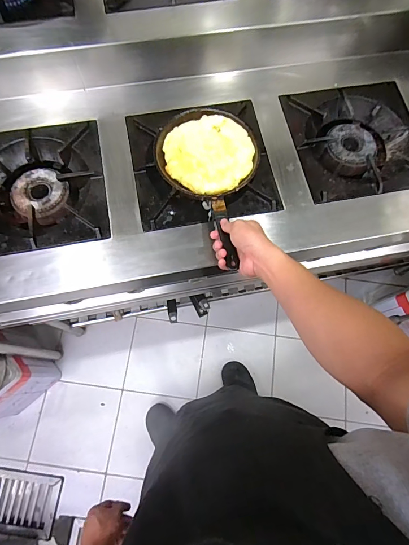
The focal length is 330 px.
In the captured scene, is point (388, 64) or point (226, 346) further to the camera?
point (226, 346)

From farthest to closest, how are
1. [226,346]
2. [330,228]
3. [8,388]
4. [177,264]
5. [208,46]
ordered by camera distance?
1. [226,346]
2. [330,228]
3. [8,388]
4. [208,46]
5. [177,264]

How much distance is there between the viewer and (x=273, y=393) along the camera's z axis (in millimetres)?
1381

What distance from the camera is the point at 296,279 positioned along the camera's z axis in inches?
18.10

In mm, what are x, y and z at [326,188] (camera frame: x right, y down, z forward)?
(270, -185, 733)

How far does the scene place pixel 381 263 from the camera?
52.69 inches

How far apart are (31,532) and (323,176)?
1.54 m

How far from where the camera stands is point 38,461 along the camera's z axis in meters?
1.28

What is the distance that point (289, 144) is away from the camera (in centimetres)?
75.5

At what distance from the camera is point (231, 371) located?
1391 millimetres

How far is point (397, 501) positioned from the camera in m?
0.18

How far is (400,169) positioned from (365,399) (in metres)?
0.59

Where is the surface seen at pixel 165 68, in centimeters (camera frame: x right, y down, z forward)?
(-11.3, -58.6, 95.5)

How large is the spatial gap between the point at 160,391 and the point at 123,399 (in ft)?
0.49

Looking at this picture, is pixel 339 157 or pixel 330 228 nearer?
pixel 339 157

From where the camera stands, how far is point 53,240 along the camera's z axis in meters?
0.67

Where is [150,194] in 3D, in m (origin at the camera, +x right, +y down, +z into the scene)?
(-0.115, -0.166, 0.706)

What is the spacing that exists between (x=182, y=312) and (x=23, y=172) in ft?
2.81

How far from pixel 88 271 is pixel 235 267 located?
30.7 cm

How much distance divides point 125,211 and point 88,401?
970mm

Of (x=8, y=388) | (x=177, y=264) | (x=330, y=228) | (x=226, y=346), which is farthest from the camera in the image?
(x=226, y=346)

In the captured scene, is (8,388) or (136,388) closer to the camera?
(8,388)

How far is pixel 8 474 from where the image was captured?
1.28 m
